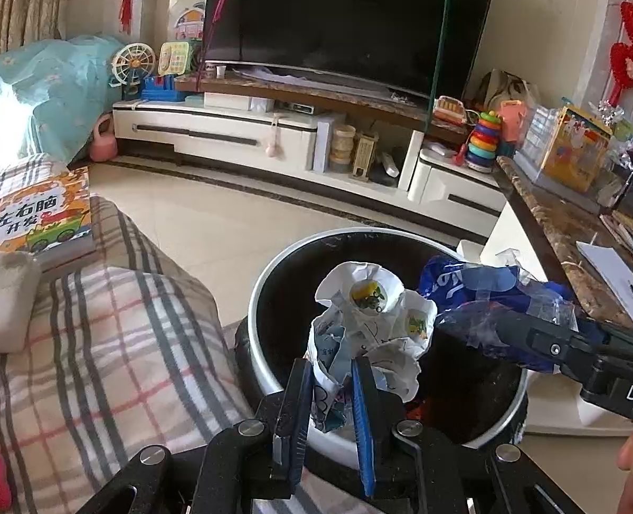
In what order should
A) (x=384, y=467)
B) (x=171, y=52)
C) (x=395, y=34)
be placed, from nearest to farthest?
(x=384, y=467), (x=395, y=34), (x=171, y=52)

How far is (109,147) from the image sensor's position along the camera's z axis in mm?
1446

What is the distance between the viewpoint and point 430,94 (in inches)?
44.49

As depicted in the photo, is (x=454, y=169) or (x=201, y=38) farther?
(x=201, y=38)

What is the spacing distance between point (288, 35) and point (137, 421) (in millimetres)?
1470

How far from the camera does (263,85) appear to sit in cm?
119.1

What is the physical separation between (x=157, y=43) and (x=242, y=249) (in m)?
1.476

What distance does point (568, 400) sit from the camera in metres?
0.586

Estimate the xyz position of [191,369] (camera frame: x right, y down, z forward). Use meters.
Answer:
(-0.070, 0.061, 0.164)

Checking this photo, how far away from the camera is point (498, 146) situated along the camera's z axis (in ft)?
3.426

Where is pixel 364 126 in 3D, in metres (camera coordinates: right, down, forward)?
(0.202, -0.565, 1.322)

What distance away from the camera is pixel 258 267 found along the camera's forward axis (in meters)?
1.017

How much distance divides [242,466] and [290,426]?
1.7 cm

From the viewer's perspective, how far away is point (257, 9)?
3.664ft

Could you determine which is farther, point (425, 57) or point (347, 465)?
point (425, 57)

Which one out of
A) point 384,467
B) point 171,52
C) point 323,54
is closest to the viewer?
point 384,467

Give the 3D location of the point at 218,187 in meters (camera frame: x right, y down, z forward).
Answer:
(-0.430, -0.311, 1.367)

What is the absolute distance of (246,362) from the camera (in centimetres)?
20.5

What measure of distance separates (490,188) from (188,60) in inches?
58.52

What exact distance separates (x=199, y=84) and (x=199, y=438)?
1473 mm

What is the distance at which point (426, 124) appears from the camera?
3.586 ft

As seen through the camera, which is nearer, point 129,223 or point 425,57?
point 129,223

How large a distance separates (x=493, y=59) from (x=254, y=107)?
3.535 feet
